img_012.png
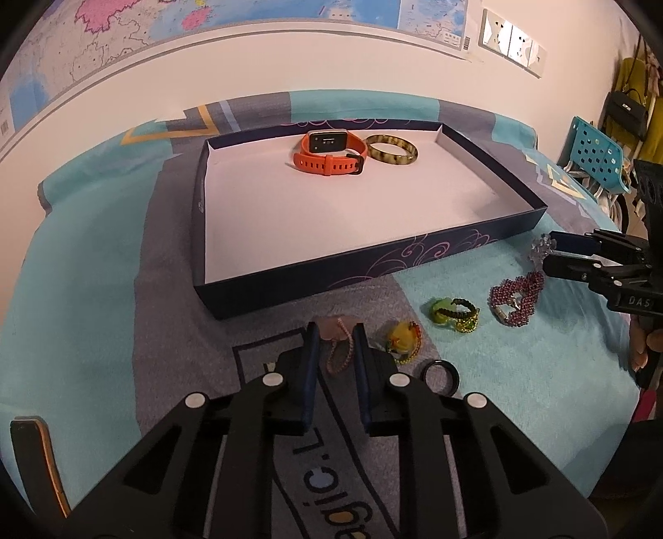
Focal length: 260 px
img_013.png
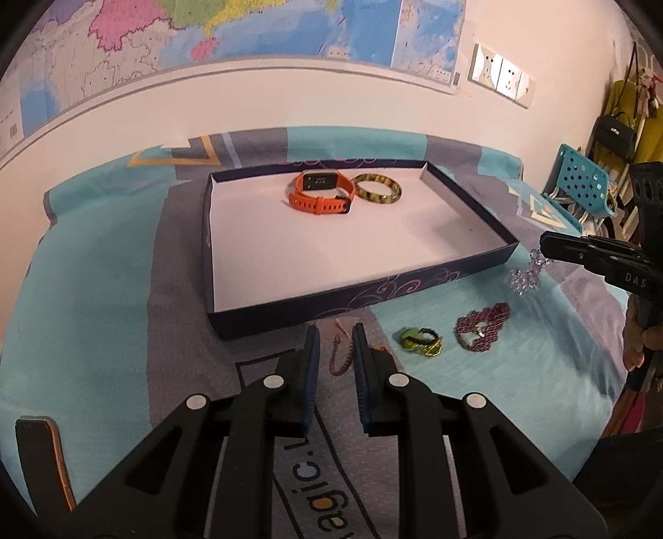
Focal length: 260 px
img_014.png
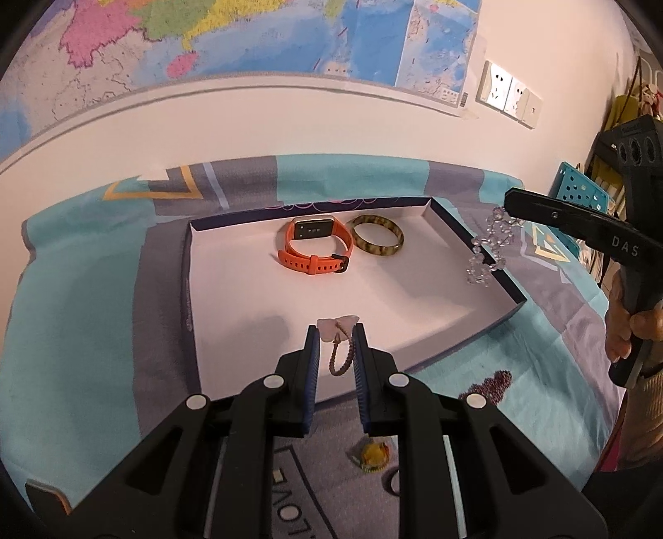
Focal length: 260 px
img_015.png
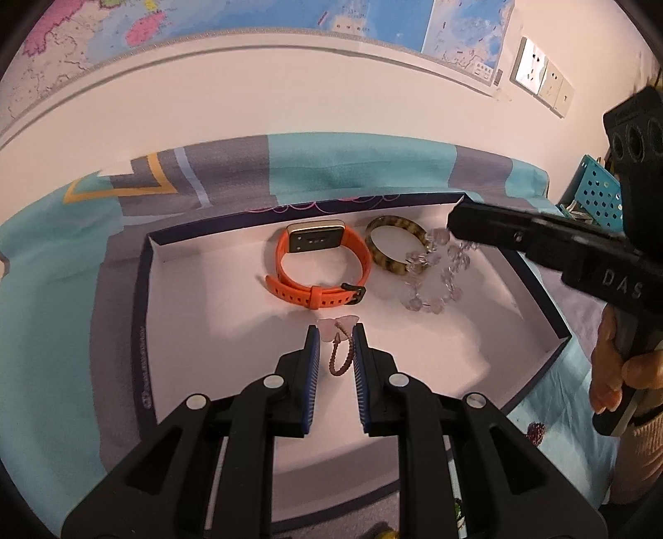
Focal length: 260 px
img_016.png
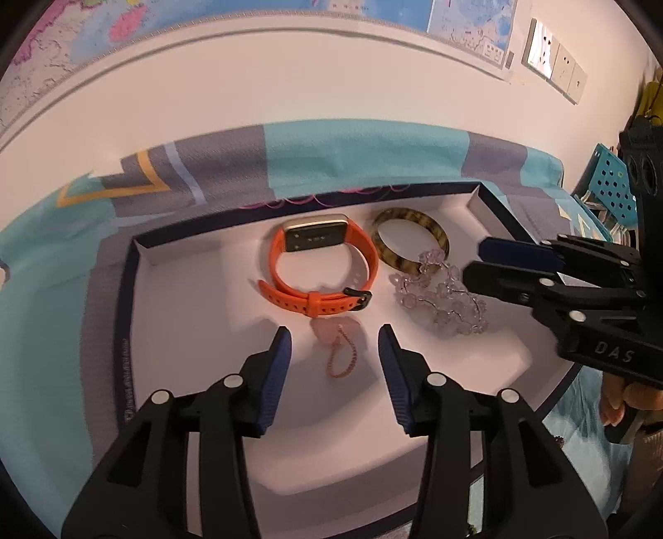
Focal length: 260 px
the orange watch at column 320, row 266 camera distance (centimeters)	16.6
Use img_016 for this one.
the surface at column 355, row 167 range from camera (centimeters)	25.1
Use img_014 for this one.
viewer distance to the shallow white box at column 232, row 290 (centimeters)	20.3
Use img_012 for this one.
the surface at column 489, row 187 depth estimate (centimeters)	24.4
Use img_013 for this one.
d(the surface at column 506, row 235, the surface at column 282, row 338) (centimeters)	25.7
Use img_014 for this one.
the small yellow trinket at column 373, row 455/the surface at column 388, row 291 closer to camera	small yellow trinket at column 373, row 455
